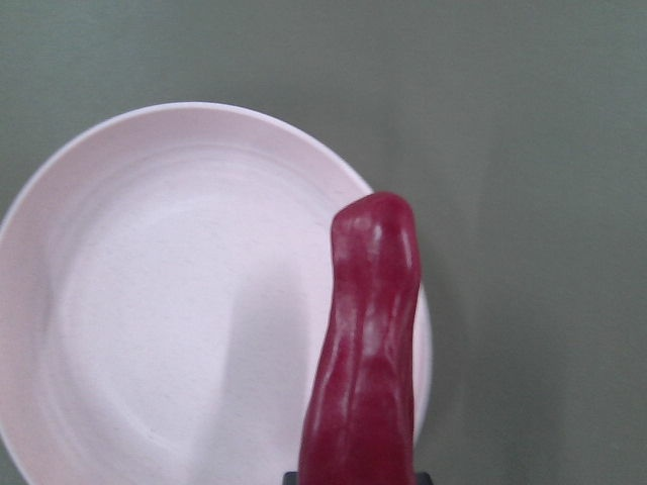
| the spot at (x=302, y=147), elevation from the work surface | 2.1 cm. |
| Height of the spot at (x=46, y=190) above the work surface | 1.5 cm. |
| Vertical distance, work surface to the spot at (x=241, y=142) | 1.7 cm. |
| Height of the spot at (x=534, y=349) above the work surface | 0.0 cm. |
